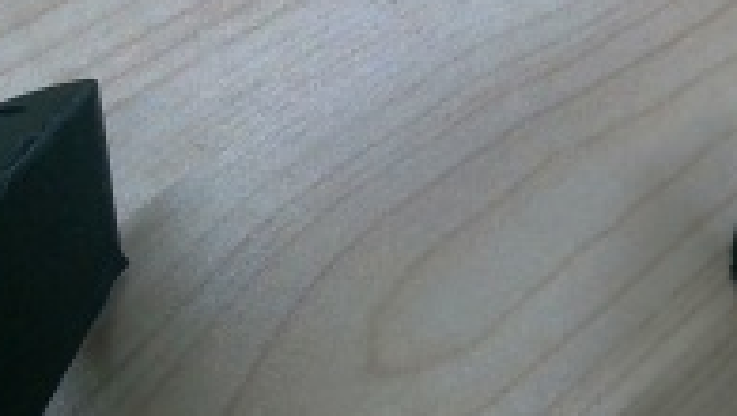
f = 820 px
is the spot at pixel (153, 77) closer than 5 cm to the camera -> No.
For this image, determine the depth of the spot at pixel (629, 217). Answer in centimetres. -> ~10.7 cm.
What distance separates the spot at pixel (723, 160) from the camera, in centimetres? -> ~11.0 cm.
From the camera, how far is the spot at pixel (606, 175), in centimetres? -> ~10.9 cm.
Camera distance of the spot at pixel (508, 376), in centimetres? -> ~10.0 cm.
